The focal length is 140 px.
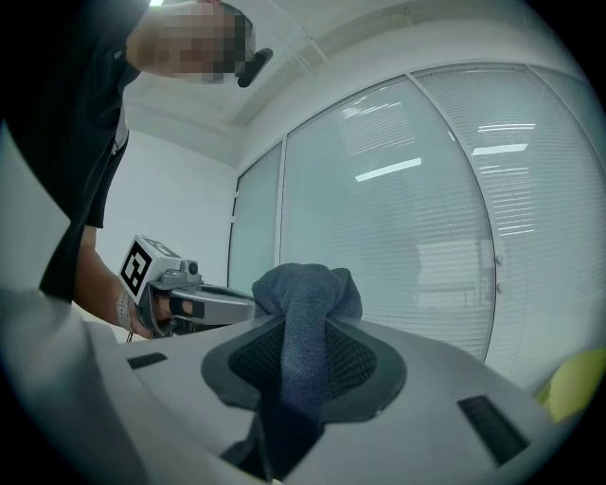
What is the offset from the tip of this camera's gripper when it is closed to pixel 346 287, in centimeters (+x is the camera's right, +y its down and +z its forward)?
(4.4, -1.3, 1.1)

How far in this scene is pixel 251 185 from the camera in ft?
4.600

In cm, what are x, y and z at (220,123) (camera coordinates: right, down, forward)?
(-121.5, -172.1, 155.7)

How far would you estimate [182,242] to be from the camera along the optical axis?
1.209 metres

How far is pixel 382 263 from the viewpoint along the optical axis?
0.547 m

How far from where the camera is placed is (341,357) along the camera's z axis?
72 millimetres

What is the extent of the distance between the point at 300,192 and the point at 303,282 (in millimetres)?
874

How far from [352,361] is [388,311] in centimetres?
58.2

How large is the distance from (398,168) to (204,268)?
1.810 meters

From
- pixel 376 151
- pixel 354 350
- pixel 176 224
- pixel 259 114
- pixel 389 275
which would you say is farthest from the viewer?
pixel 259 114

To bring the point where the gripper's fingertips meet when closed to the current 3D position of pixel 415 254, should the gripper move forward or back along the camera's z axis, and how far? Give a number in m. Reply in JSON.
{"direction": "forward", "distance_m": 0.357}

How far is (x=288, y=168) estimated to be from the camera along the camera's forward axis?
40.41 inches

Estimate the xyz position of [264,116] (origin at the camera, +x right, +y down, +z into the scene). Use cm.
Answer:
(-52.0, -166.6, 152.1)

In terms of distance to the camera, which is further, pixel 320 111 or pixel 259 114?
pixel 259 114

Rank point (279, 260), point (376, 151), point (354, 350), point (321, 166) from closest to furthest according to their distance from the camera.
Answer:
point (354, 350)
point (376, 151)
point (321, 166)
point (279, 260)

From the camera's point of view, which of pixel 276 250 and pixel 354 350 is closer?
pixel 354 350

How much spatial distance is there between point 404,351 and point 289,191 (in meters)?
1.030

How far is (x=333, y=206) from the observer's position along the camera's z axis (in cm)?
73.4

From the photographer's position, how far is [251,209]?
1.318 meters

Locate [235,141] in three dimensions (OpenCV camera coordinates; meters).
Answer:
(-1.006, -1.475, 1.741)

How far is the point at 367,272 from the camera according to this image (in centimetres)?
58.1

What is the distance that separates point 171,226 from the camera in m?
1.138

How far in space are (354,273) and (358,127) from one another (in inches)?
31.99

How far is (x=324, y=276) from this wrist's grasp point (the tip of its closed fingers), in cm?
3.5

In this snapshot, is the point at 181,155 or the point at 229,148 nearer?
the point at 181,155

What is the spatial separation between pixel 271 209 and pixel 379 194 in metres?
0.783

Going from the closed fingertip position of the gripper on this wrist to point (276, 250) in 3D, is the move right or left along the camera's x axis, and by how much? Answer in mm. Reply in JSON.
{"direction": "left", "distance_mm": 179}
